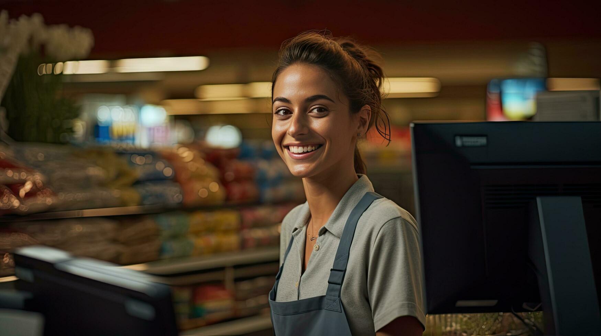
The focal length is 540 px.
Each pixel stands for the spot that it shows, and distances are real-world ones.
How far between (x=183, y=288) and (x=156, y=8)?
403cm

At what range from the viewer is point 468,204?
1.19 metres

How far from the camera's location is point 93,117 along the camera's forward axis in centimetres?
354

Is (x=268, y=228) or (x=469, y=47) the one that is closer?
(x=268, y=228)

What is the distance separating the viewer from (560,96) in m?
2.24

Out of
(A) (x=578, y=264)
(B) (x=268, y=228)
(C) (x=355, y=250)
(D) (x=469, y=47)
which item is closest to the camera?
(A) (x=578, y=264)

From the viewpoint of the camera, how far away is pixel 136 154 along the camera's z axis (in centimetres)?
320

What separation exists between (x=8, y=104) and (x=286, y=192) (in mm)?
2009

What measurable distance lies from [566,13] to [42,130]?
5.57 m

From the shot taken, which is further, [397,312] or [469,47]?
[469,47]

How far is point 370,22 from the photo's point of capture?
6059 millimetres

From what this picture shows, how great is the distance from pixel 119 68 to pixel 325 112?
5742 mm

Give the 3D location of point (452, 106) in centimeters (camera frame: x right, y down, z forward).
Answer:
(227, -92, 805)

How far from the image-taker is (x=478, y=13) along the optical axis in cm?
599

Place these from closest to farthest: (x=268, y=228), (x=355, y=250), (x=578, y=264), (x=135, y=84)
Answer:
1. (x=578, y=264)
2. (x=355, y=250)
3. (x=268, y=228)
4. (x=135, y=84)

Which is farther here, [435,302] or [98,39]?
[98,39]

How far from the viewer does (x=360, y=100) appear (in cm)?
150

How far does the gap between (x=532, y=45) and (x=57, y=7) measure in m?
5.44

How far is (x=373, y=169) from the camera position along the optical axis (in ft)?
18.5

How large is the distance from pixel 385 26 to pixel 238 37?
5.46 feet

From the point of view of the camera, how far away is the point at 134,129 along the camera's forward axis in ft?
12.5

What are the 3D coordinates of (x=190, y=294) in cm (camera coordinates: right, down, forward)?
(-69, 79, 338)

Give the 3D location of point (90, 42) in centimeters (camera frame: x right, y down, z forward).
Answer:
(-108, -65, 277)
